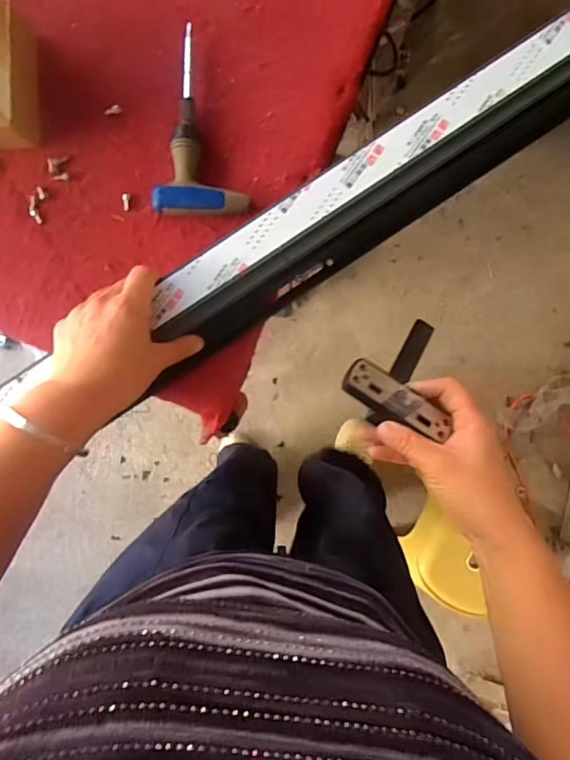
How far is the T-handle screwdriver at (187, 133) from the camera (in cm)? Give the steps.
Edge pixels: (185, 26), (247, 211)
True size across the line of sight ≈ 18.8 cm
Size in pixels = √((247 − 185)² + (211 − 26)²) = 195 px
Focal length ≈ 480 px
Depth = focal length × true size / size in pixels = 480 × 18.8 / 195 = 46.3 cm
